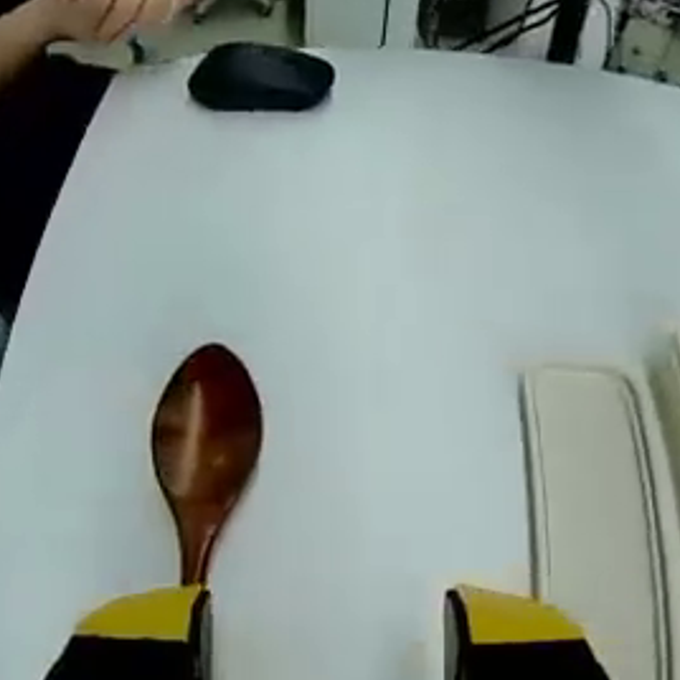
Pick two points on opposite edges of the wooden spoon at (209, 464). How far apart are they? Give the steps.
True size ≈ 3.5 cm
Opposite edges: (153, 464), (257, 464)
Apparent size = 257 − 153 = 104 px
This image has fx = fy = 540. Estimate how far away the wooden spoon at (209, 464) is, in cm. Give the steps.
Depth = focal length × true size / apparent size = 540 × 3.5 / 104 = 18.2 cm
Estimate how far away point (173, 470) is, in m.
0.170
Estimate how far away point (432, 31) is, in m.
1.991
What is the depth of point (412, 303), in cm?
22.9
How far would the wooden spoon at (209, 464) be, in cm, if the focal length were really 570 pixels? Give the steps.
Depth = focal length × true size / apparent size = 570 × 3.5 / 104 = 19.2 cm
